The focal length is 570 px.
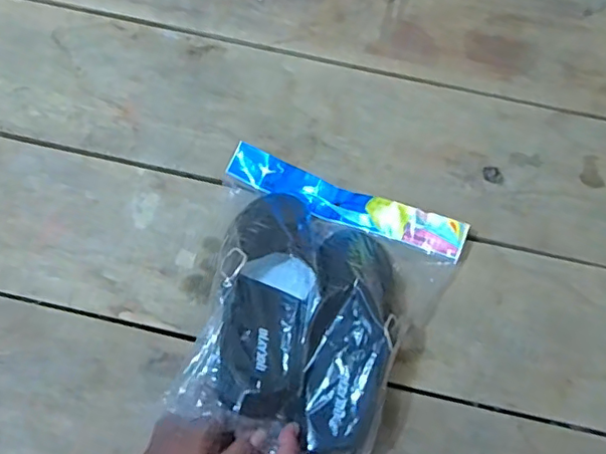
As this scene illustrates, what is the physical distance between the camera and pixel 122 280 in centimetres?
64.8

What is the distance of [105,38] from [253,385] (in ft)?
1.575

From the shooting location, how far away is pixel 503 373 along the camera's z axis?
0.661 metres

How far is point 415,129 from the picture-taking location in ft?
2.328

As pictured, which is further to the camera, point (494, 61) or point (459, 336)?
point (494, 61)

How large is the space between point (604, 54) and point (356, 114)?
0.322m

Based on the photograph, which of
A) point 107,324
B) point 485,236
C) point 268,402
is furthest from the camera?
point 485,236

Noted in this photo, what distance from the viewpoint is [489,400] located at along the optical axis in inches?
25.83

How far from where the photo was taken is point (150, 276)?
2.143 feet

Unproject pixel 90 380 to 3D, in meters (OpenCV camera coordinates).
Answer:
(-0.237, 0.171, 0.617)

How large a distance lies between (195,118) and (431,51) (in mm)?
312

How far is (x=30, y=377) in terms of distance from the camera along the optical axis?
61.9 cm

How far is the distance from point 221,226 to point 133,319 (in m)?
0.148

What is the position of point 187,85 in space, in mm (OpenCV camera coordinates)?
(-146, -177, 707)

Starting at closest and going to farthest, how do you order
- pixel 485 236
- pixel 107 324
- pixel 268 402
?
1. pixel 268 402
2. pixel 107 324
3. pixel 485 236

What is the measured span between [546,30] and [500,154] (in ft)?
0.596

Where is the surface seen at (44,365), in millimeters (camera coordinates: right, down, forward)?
(-293, 157, 622)

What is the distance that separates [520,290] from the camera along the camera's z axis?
68.5 centimetres

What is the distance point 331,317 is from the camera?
563 mm

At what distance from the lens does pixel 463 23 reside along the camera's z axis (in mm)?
763

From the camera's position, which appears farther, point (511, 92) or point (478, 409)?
point (511, 92)

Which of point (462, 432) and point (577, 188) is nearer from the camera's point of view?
point (462, 432)

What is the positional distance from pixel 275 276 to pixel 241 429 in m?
0.151
